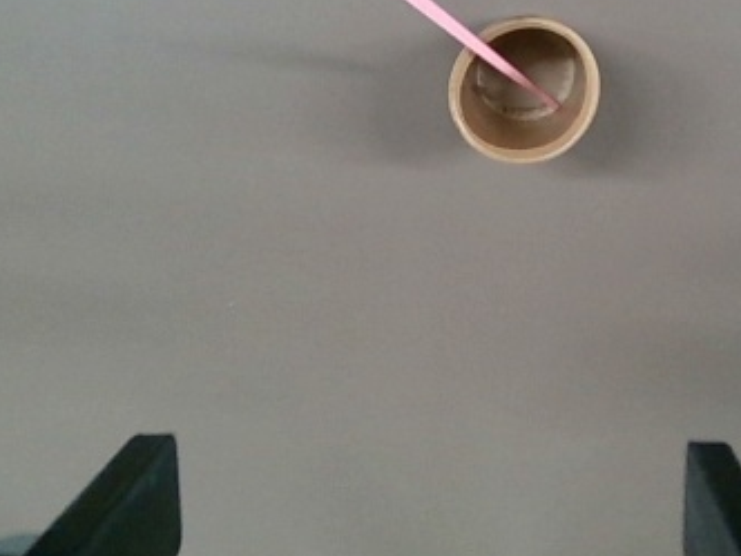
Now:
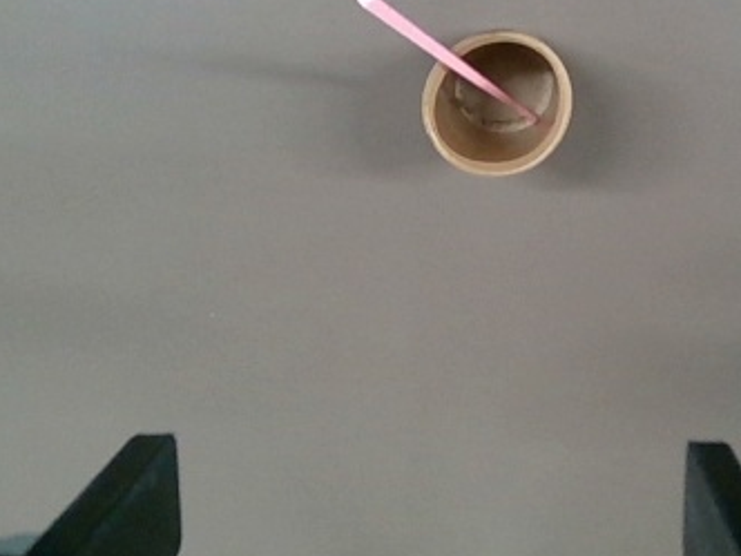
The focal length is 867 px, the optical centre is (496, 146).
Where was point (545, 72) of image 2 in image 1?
[568, 59]
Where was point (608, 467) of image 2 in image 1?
[628, 455]
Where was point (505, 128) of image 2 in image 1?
[527, 115]
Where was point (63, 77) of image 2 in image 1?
[80, 65]
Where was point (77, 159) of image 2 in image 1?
[94, 149]
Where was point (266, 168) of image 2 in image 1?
[286, 157]
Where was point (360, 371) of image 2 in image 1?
[380, 361]
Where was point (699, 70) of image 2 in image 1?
[722, 57]
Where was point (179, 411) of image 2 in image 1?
[194, 401]
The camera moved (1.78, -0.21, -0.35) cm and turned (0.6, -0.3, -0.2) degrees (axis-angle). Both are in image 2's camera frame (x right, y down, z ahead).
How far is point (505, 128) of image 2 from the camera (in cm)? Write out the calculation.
In image 1: (527, 115)
Lens distortion: small
With the camera's turn undone = (527, 115) rotated by (-0.6, 0.3, 0.2) degrees = (532, 124)
Disparity in x = 532 - 505 = 27 px
Pixels from centre = 532 - 496 = 36 px
Depth = (focal length × move right - pixels from centre × move ahead) / disparity = (867 × 1.78 - 36 × (-0.35)) / 27 = (1543.26 - (-12.6)) / 27 = 1555.86 / 27 = 57.6 cm
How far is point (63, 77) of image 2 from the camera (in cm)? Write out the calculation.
In image 1: (80, 65)
Lens distortion: small
With the camera's turn undone = (80, 65) rotated by (-0.6, 0.3, 0.2) degrees = (86, 73)
Disparity in x = 86 - 63 = 23 px
Pixels from centre = 86 - 496 = -410 px
Depth = (focal length × move right - pixels from centre × move ahead) / disparity = (867 × 1.78 - (-410) × (-0.35)) / 23 = (1543.26 - 143.5) / 23 = 1399.76 / 23 = 60.9 cm
